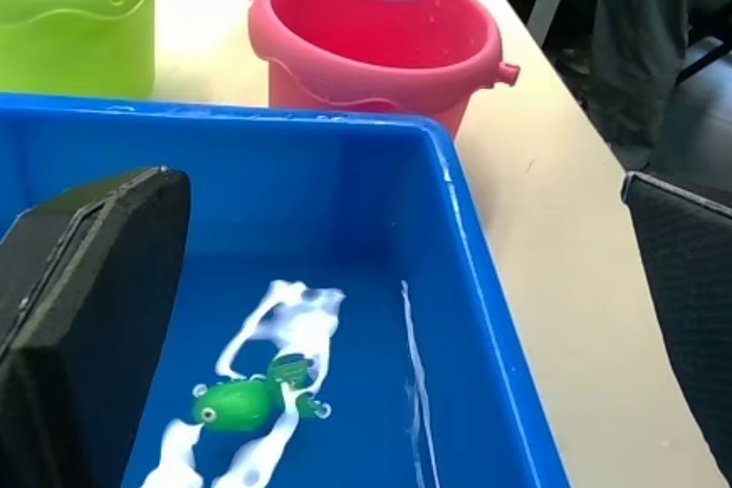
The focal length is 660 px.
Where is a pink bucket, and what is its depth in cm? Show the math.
Location: (329, 67)
Edges: (248, 26), (517, 69)
Apparent size = √((517 - 248)² + (69 - 26)²) = 272 px
True size ≈ 11.3 cm
Depth = focal length × true size / apparent size = 660 × 11.3 / 272 = 27.4 cm
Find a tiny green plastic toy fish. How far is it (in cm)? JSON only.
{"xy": [237, 406], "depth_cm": 19.0}
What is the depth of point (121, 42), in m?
0.295
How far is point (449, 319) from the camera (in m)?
0.195
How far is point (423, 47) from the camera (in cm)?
32.7
